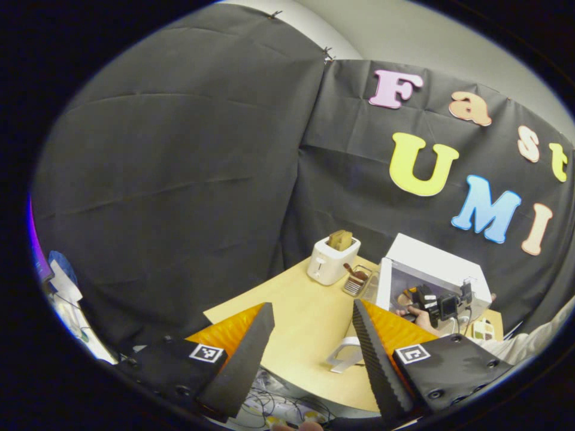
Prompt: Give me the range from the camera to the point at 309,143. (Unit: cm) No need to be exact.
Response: It's about 105 centimetres away.

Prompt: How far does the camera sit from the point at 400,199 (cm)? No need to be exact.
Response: Roughly 86 centimetres from the viewpoint.

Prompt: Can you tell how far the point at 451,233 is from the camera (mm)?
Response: 723 millimetres, roughly.

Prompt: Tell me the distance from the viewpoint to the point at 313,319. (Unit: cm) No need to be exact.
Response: The point at 313,319 sits about 57 centimetres away.

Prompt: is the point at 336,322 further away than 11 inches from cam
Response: yes

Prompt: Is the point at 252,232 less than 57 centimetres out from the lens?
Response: no

